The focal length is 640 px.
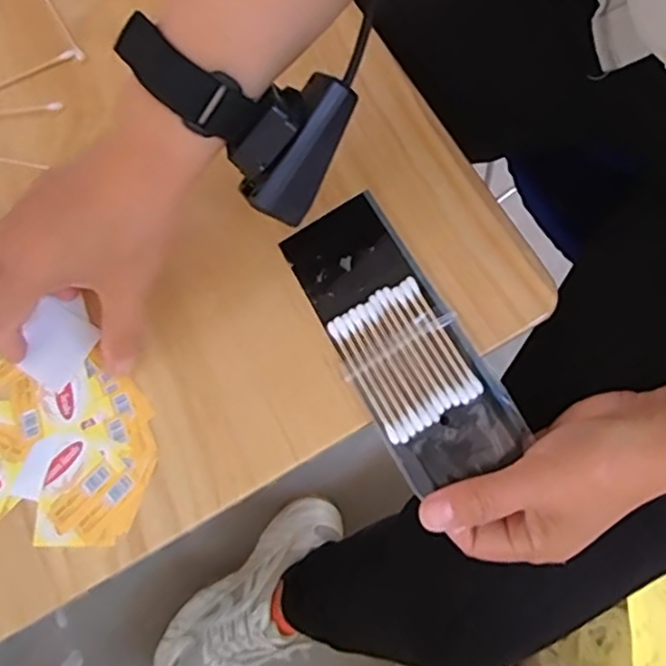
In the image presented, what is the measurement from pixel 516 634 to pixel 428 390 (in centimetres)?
18.1

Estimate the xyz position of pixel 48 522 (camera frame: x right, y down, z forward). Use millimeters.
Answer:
(-142, 94, 348)

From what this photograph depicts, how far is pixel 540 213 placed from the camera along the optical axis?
0.449m

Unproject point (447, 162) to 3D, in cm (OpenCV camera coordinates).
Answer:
(6.8, -10.0, 35.8)

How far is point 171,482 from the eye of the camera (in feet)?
1.122

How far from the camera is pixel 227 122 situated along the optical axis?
0.908 feet

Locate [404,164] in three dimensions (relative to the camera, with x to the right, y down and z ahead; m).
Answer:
(0.043, -0.099, 0.361)

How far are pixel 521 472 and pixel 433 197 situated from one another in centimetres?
15.7

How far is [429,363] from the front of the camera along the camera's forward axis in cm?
32.6

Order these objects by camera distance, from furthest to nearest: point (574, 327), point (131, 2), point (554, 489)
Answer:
point (131, 2), point (574, 327), point (554, 489)

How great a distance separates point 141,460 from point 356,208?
0.176m

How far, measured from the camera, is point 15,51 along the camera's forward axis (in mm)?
424

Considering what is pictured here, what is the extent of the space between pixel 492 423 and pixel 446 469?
0.105 feet

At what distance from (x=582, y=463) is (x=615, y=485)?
0.75 inches

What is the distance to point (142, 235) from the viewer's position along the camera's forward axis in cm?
29.8

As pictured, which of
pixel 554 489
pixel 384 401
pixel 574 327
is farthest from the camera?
pixel 574 327

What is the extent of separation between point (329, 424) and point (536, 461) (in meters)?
0.105

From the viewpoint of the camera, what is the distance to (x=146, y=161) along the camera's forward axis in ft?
0.915

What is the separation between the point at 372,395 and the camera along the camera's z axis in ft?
1.082

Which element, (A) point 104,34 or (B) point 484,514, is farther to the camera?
(A) point 104,34

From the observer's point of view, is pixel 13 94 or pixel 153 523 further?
pixel 13 94

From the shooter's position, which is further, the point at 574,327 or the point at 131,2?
the point at 131,2

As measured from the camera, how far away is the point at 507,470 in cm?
28.9
